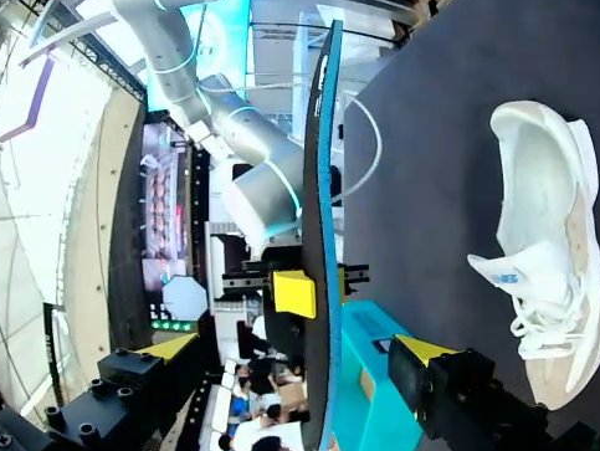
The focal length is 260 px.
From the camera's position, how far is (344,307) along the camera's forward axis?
655mm

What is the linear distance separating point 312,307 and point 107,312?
6008mm

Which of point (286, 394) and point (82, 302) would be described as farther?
point (82, 302)

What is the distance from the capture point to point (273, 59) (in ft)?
11.07

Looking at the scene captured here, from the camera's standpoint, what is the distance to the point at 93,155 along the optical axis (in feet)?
13.69

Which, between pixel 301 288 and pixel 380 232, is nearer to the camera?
pixel 301 288

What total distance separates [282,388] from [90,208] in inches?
197.67

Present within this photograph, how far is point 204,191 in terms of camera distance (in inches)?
244.44

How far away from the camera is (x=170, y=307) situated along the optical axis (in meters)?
4.36

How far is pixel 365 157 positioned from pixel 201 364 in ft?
2.48

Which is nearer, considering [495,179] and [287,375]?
[495,179]

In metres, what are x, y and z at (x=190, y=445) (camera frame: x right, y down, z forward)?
(-2.675, 5.315, 4.296)

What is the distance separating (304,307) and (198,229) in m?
6.49

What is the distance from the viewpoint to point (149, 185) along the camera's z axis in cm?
582.9

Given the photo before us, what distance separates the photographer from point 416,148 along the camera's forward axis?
1.589 ft

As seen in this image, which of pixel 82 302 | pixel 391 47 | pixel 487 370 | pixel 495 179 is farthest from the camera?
pixel 82 302

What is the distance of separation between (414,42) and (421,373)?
0.61 meters

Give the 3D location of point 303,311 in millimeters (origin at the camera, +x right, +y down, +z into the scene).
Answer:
(2, 49, 146)

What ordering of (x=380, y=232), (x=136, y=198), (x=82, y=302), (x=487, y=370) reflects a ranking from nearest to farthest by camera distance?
(x=487, y=370) → (x=380, y=232) → (x=82, y=302) → (x=136, y=198)

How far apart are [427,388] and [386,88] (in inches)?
27.10

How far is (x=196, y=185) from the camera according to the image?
6.16m

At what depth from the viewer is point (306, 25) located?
1418mm

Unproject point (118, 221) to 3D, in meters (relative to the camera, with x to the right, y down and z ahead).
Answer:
(-4.005, -0.136, 4.821)
